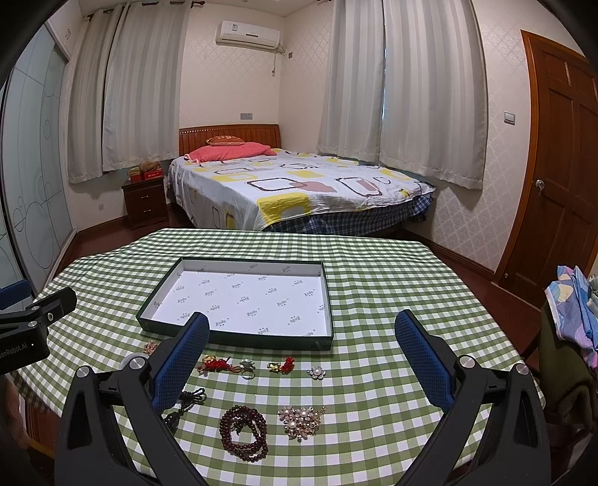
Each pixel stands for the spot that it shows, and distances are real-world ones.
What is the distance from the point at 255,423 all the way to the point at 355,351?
0.182m

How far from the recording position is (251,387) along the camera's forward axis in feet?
0.852

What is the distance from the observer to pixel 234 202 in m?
0.868

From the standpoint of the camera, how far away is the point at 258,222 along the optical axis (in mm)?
750

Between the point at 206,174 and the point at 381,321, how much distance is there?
129.6 cm

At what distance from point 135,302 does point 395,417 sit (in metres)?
0.501

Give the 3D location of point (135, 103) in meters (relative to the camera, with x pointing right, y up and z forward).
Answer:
(-1.716, 1.513, 1.521)

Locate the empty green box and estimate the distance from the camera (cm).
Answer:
[239,338], 30.8 cm

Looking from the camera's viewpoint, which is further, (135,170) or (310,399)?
(135,170)

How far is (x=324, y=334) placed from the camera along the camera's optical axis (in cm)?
35.0

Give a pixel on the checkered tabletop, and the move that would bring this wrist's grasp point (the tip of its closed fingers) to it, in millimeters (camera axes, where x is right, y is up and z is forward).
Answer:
[392,292], offset (190, -52, 325)

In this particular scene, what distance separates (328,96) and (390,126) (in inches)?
29.48

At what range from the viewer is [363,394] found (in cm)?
25.3

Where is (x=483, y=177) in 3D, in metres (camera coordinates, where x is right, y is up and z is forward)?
(1.286, 0.518, 1.187)

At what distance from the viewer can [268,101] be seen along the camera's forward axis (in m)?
2.609

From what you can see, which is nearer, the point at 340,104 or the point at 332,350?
the point at 332,350

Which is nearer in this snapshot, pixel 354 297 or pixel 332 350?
pixel 332 350

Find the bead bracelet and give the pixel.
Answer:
(243, 431)

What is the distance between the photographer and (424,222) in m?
1.686

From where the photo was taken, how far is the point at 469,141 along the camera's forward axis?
1.120 meters
